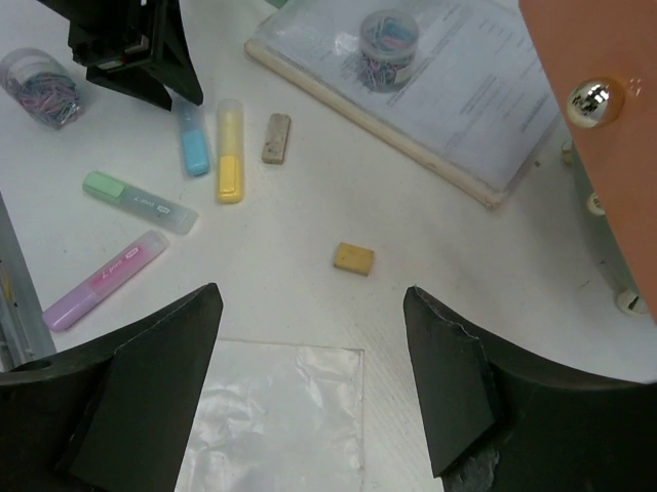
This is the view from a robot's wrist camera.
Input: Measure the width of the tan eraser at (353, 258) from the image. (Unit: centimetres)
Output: 3.4
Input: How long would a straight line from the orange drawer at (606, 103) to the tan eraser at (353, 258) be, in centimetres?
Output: 22.1
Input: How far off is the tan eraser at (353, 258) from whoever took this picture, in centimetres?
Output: 36.0
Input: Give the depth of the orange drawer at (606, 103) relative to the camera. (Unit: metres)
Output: 0.180
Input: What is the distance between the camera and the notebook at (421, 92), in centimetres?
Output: 42.8
